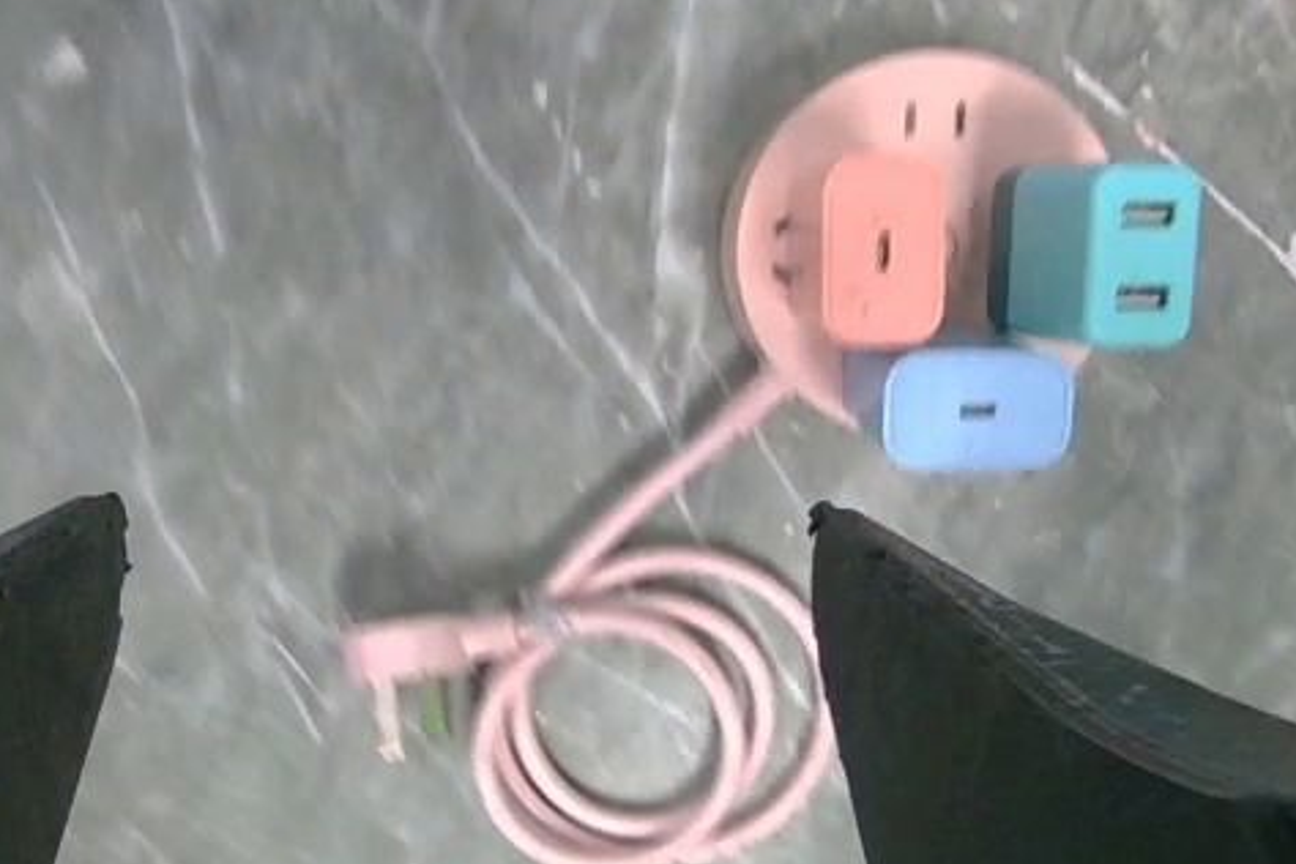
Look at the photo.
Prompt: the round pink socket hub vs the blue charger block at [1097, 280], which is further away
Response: The round pink socket hub

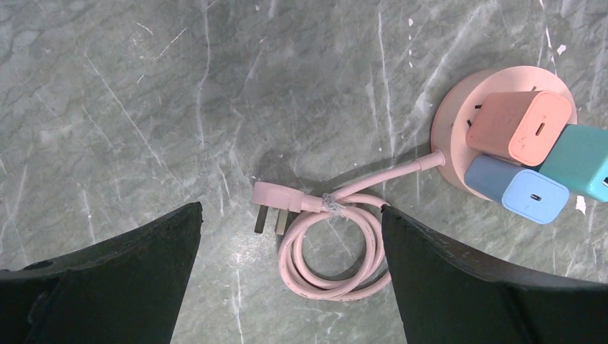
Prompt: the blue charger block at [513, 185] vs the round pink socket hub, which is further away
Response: The round pink socket hub

